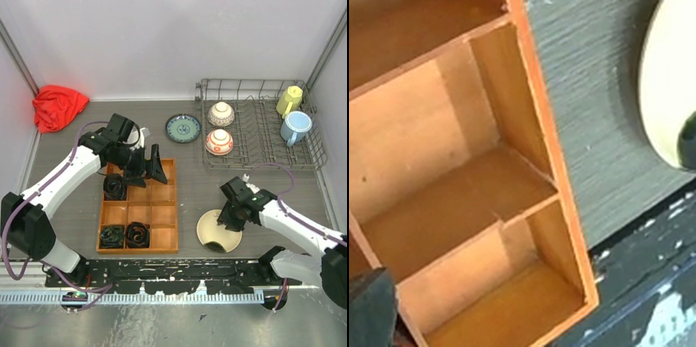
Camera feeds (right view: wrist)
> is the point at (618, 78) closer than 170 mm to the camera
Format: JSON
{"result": false}
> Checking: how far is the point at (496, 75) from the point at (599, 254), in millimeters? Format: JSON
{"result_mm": 166}
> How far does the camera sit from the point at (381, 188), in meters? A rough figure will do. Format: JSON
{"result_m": 0.31}
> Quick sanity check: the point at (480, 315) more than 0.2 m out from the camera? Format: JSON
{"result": true}
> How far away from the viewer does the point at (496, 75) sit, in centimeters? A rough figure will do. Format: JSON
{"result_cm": 29}
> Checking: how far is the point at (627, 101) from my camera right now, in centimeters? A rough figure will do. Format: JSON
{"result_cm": 37}
